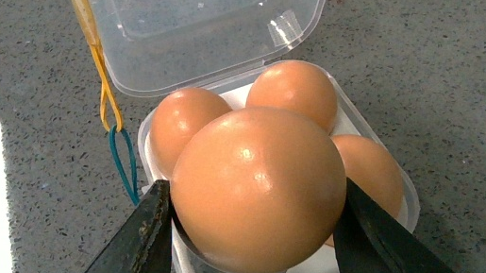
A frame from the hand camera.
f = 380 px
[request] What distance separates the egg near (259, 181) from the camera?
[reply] 7.9 centimeters
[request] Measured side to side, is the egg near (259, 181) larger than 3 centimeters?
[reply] yes
